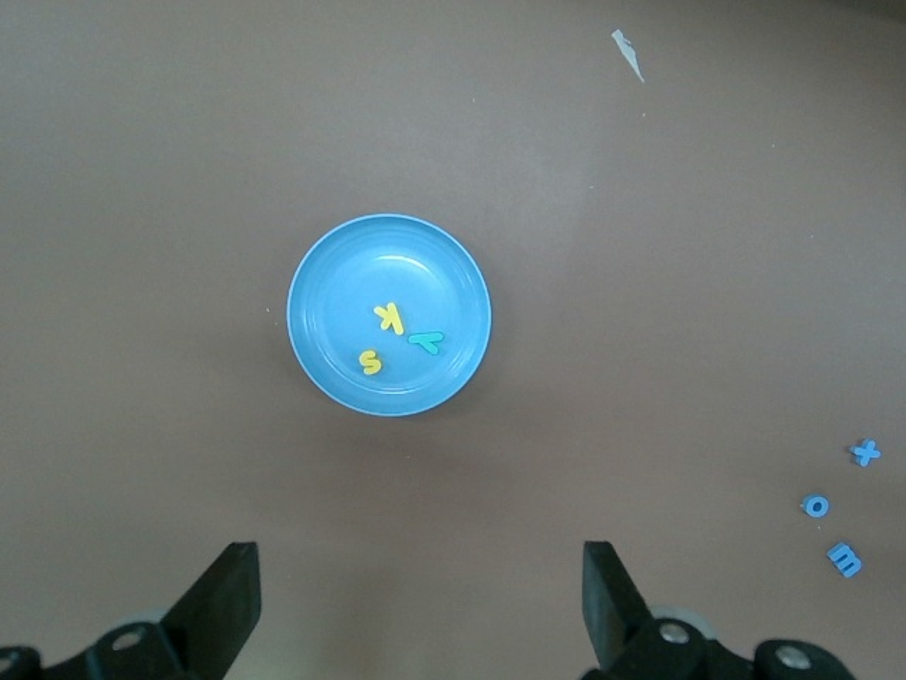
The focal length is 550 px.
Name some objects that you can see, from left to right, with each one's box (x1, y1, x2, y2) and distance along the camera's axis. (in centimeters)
1. blue plate: [287, 214, 491, 416], 55.0 cm
2. yellow letter: [360, 350, 382, 375], 55.7 cm
3. yellow letter: [374, 302, 403, 336], 55.0 cm
4. white paper scrap: [612, 30, 644, 82], 52.4 cm
5. blue letter: [827, 543, 862, 578], 61.5 cm
6. blue plus sign: [849, 439, 882, 466], 59.5 cm

